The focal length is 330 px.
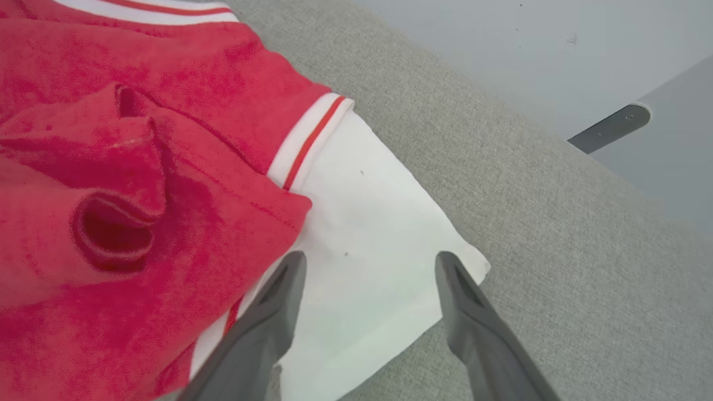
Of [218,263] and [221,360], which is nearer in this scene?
[221,360]

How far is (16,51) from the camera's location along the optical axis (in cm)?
15.3

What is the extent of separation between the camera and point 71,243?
90 millimetres

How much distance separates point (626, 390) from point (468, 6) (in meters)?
0.349

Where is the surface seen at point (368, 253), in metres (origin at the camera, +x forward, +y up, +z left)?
(0.167, -0.027, -0.006)

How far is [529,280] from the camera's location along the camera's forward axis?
0.614ft

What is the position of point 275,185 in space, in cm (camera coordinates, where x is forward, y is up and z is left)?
(15.7, 0.7, 3.8)

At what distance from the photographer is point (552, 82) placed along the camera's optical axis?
0.365 meters

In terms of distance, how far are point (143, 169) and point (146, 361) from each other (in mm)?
75

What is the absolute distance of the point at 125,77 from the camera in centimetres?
16.3

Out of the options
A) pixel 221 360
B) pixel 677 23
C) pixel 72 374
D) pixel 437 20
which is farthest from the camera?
pixel 437 20

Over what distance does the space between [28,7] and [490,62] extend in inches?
15.49

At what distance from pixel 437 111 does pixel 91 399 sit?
0.214 metres

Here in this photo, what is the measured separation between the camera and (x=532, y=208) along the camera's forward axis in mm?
204

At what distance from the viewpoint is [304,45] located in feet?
0.650

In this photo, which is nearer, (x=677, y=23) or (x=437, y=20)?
(x=677, y=23)

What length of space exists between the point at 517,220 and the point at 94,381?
213 millimetres

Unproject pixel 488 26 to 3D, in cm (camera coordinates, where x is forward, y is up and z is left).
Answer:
(34.4, 18.4, -14.0)

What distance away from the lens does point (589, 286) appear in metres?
0.198

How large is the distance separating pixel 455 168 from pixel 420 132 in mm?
30

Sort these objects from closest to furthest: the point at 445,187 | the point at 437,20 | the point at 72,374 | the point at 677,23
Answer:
the point at 72,374 → the point at 445,187 → the point at 677,23 → the point at 437,20

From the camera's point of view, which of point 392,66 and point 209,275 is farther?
point 392,66

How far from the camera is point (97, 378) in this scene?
0.113 metres
